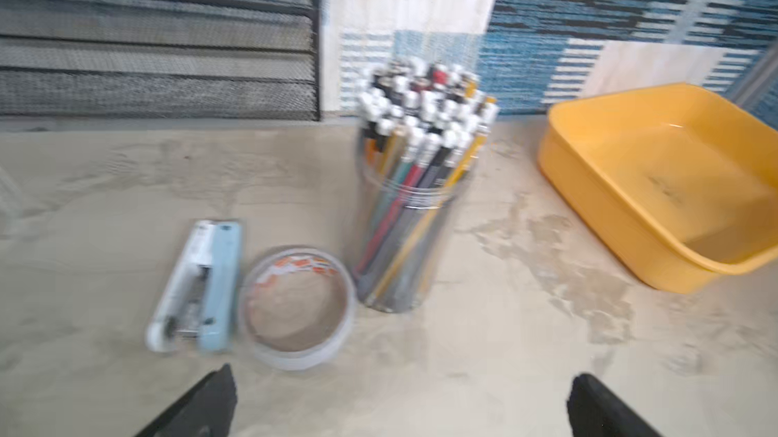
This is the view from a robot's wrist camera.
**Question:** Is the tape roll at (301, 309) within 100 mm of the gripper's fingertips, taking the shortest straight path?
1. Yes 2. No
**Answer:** 2.

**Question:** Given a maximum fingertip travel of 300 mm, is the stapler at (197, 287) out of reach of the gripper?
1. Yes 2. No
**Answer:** 2.

